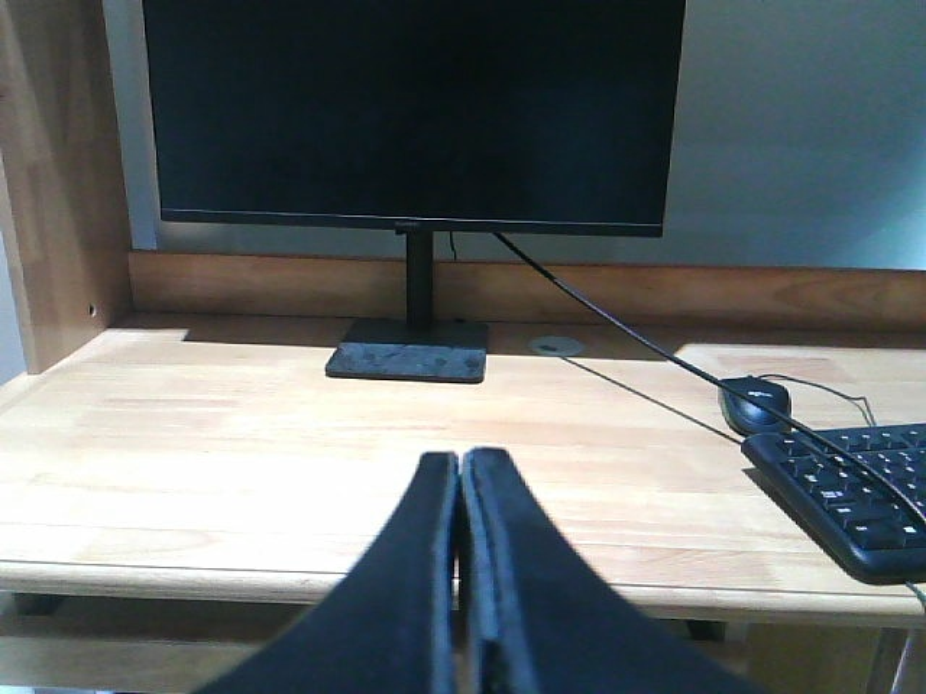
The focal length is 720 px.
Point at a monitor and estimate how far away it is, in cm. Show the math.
Location: (413, 110)
Endpoints: (159, 191), (666, 191)
Size in pixels = 666 - 159 = 507 px
Real size: about 53.1 cm
Depth = focal length * real size / size in pixels = 720 * 53.1 / 507 = 75.4 cm
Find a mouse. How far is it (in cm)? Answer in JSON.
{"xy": [757, 404], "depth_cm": 63.0}
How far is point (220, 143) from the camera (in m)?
0.750
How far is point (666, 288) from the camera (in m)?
0.933
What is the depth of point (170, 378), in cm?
76.0
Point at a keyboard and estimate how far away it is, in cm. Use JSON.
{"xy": [852, 492], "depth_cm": 52.4}
